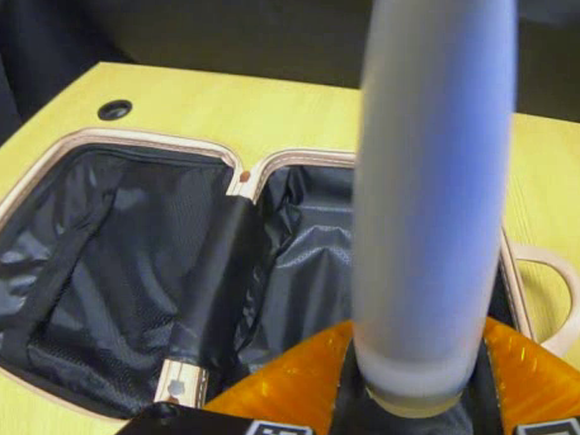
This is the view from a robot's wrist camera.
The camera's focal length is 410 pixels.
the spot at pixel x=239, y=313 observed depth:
10.5 inches
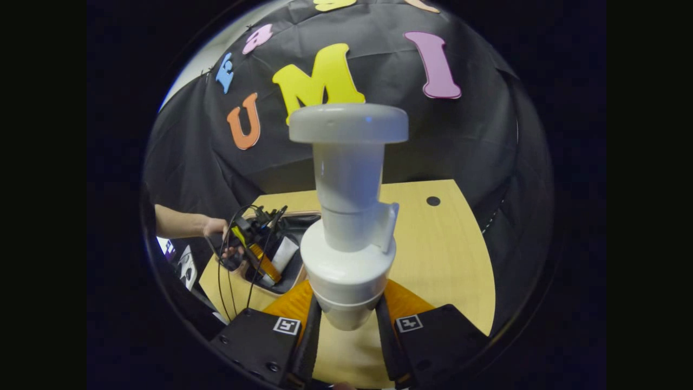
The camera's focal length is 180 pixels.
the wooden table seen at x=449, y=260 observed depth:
16.3 inches
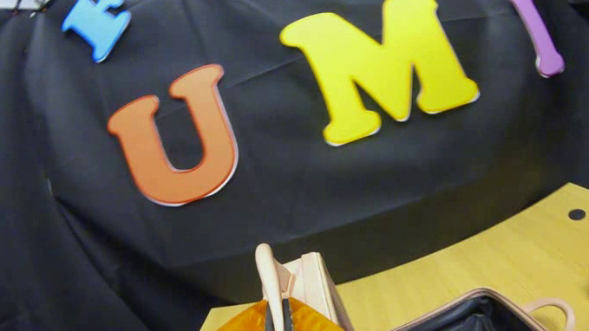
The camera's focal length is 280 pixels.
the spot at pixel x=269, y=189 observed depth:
20.1 inches
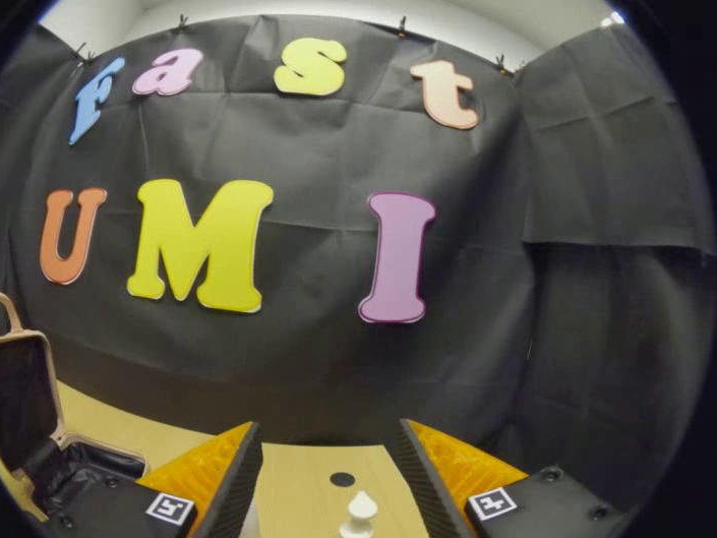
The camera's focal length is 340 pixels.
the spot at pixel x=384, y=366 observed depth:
30.0 inches
